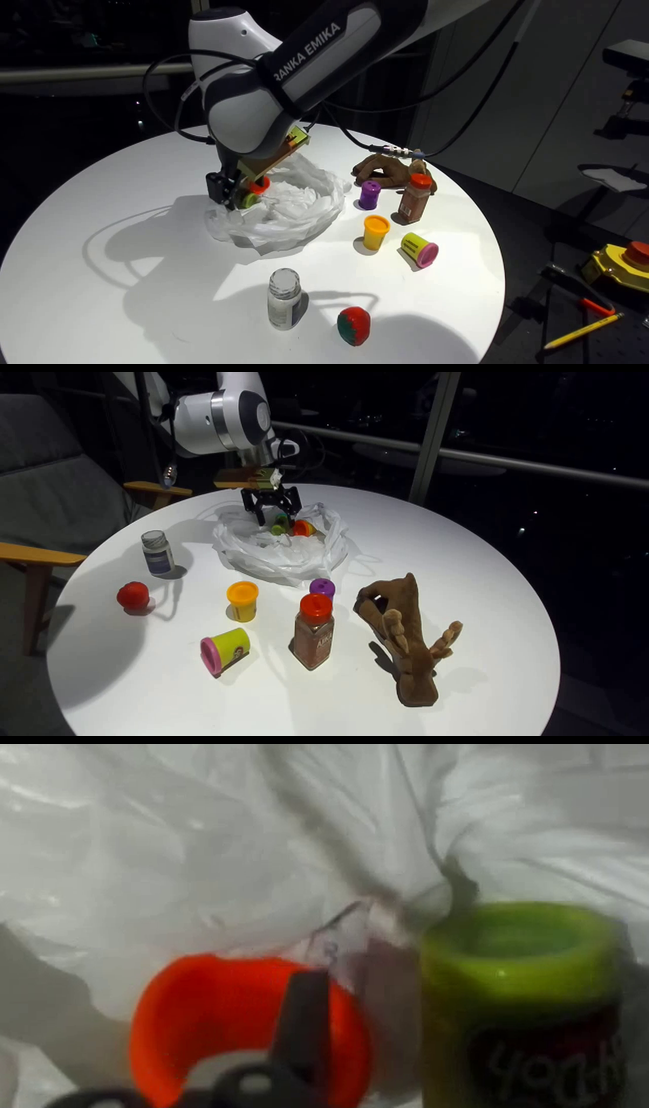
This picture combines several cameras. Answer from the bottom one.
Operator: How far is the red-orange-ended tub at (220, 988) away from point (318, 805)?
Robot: The vector from the red-orange-ended tub at (220, 988) to point (318, 805) has a length of 48mm.
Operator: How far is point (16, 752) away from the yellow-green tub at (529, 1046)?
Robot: The vector from point (16, 752) to the yellow-green tub at (529, 1046) has a length of 126mm.
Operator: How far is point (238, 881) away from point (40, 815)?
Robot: The vector from point (238, 881) to point (40, 815) has a length of 48mm.
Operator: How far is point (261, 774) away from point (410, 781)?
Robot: The vector from point (261, 774) to point (410, 781) has a length of 32mm.
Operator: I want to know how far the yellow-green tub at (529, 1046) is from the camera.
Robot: The yellow-green tub at (529, 1046) sits 158mm from the camera.
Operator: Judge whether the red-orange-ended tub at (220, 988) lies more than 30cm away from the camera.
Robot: No
